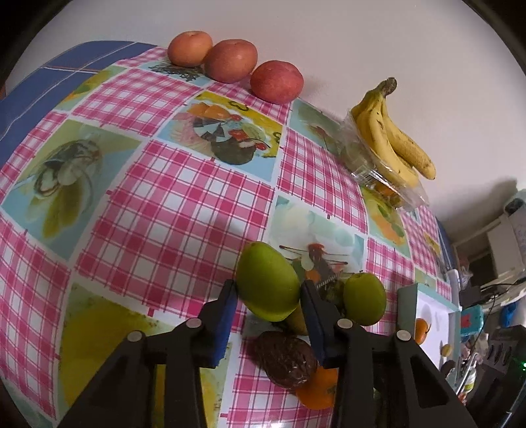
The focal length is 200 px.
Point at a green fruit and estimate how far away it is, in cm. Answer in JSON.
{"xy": [267, 281], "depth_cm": 10.4}
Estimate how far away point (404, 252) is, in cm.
24.8
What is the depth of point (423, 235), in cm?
34.1
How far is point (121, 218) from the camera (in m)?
0.11
